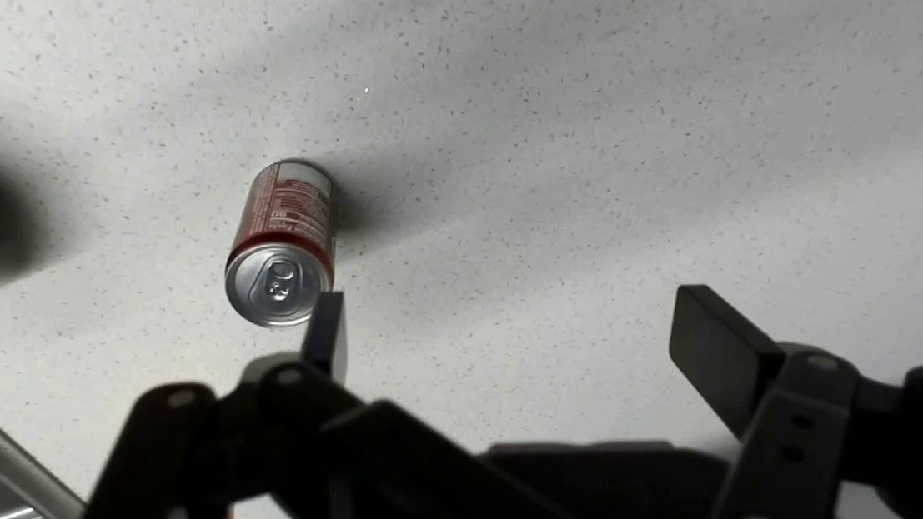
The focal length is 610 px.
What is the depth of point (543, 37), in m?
0.352
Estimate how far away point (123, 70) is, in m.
0.348
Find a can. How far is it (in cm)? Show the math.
Position in the image: (279, 261)
Edge pixels: (233, 241), (334, 245)
Apparent size = sqrt((334 - 233)**2 + (245 - 241)**2) = 101 px
True size ~ 5.2 cm
Distance = focal length * true size / apparent size = 610 * 5.2 / 101 = 31.4 cm
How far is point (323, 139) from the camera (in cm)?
37.7
